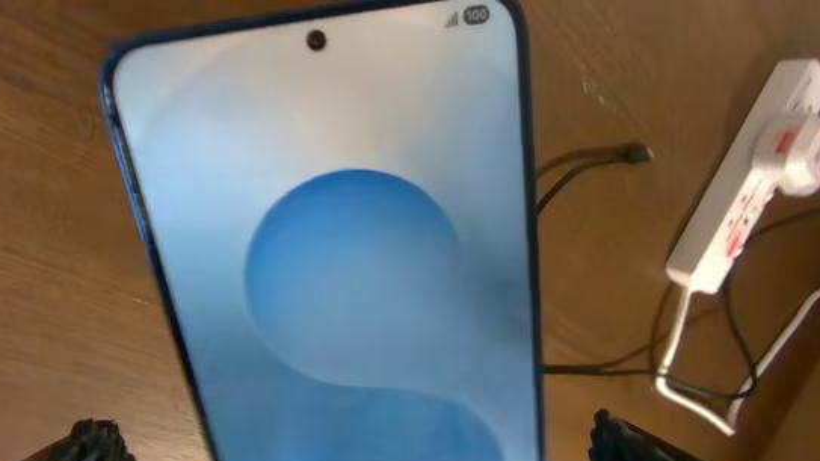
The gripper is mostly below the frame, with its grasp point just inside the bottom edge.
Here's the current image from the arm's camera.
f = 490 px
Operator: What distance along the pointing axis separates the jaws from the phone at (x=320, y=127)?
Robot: Approximately 2.1 cm.
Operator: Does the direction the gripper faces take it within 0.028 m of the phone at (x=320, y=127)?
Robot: No.
